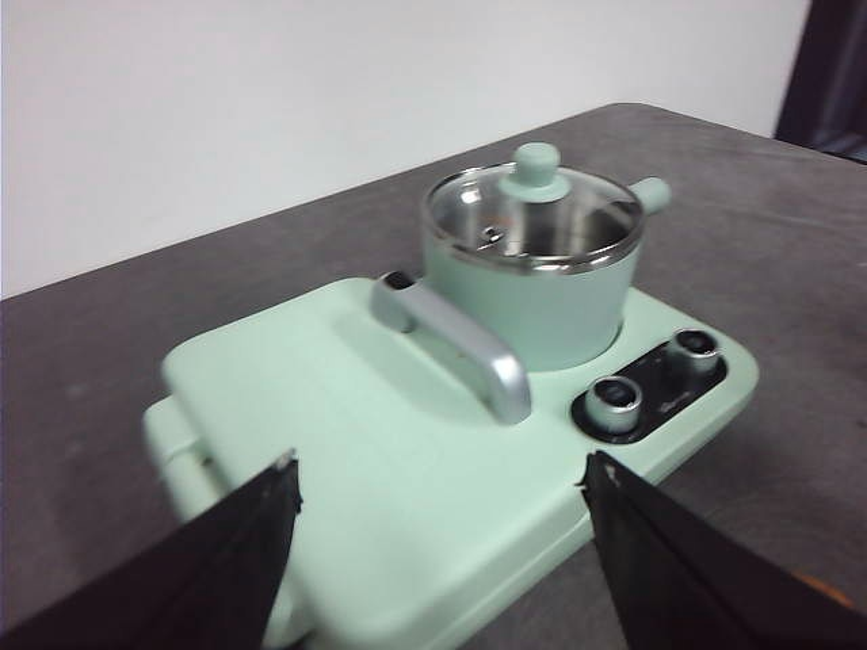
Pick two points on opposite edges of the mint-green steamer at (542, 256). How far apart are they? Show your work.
Actual size ~ 15.2 cm
Edge pixels: (423, 211), (627, 288)
Size in the image = sqrt((627 - 423)**2 + (288 - 211)**2) = 218 px
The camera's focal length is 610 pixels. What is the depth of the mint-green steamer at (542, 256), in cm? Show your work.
Depth = focal length * actual size / size in the image = 610 * 15.2 / 218 = 42.5 cm
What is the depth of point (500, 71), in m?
0.90
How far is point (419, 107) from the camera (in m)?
0.84
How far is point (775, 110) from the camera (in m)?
1.52
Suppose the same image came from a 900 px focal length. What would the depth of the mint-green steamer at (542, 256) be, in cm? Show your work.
Depth = focal length * actual size / size in the image = 900 * 15.2 / 218 = 62.8 cm
